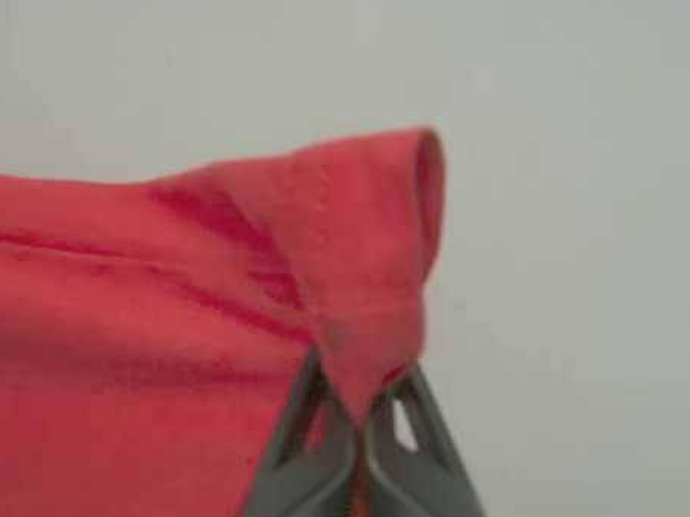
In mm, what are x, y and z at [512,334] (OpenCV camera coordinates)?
(70, 32, 306)

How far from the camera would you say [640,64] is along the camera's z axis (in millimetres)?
297

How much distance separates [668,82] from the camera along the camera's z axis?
0.294 metres

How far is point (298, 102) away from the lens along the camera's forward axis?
0.340m

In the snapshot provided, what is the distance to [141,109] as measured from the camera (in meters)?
0.358

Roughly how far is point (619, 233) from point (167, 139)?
0.210 metres

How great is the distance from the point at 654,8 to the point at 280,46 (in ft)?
0.516

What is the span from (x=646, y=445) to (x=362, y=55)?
210 mm

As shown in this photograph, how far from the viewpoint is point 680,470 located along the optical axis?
0.312 m

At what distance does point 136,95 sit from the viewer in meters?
0.356

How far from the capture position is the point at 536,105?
0.307 meters

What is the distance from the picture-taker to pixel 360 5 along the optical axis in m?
0.331

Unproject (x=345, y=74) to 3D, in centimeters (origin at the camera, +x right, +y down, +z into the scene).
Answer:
(0.0, -8.1, 33.4)

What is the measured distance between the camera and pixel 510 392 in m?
0.312

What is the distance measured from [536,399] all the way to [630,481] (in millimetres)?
58

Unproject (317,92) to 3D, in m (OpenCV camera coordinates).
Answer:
(-0.013, -0.073, 0.337)
